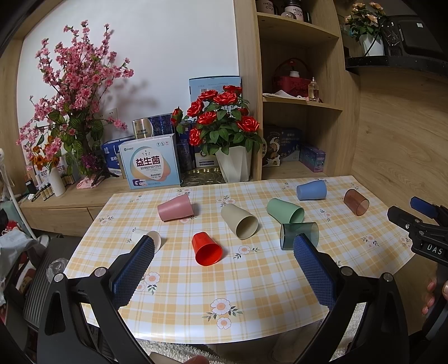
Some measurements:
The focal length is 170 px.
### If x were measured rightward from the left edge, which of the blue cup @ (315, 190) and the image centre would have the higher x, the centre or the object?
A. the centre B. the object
B

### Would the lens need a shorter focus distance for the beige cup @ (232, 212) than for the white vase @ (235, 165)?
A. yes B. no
A

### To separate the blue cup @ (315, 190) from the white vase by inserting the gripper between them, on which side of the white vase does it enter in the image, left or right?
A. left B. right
B

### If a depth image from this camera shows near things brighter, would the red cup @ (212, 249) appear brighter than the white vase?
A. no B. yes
B

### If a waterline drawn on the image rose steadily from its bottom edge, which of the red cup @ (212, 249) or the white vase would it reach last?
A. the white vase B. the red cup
A

